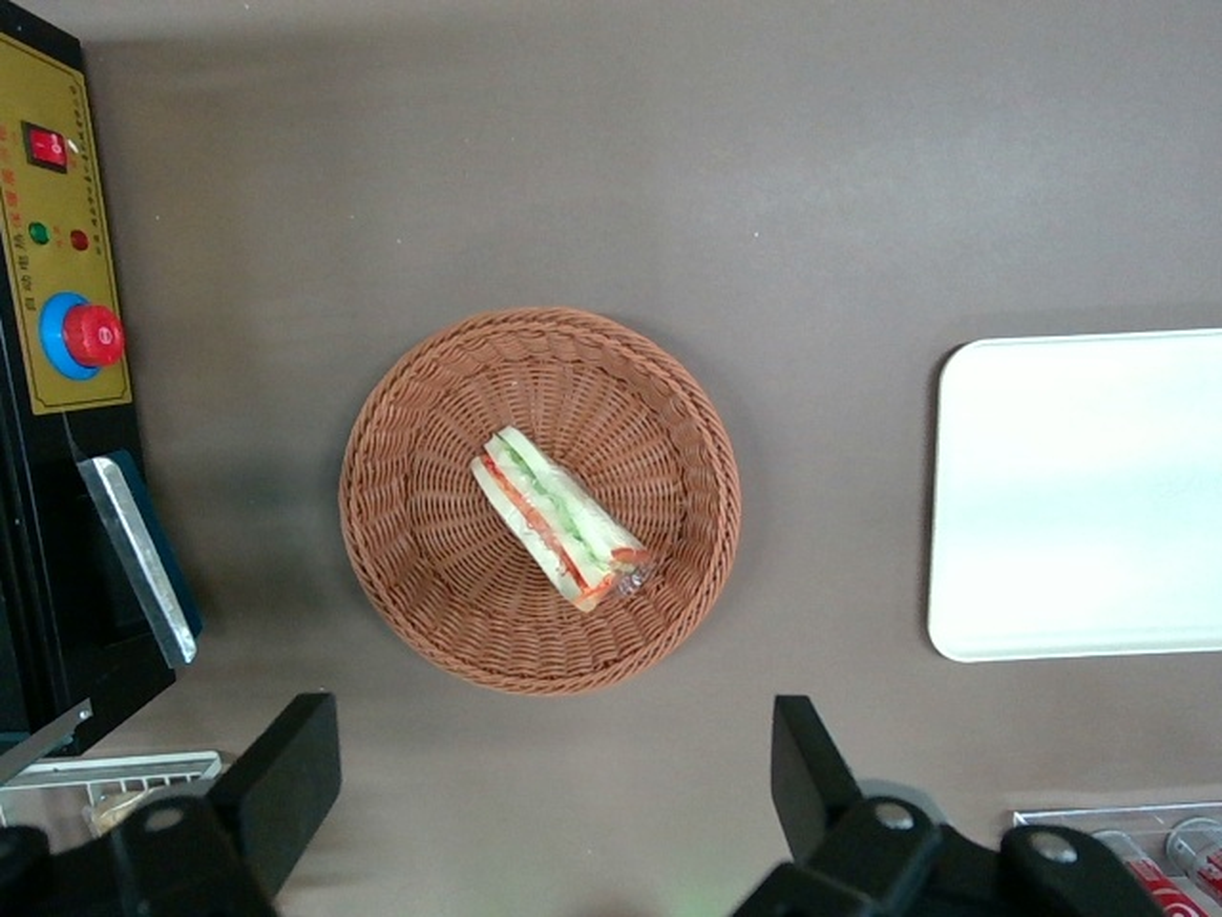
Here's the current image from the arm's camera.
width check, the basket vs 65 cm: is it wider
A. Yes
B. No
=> B
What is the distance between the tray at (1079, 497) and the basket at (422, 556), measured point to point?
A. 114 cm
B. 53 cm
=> B
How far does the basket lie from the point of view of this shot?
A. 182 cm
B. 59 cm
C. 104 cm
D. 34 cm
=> B
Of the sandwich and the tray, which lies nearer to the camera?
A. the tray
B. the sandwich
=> B
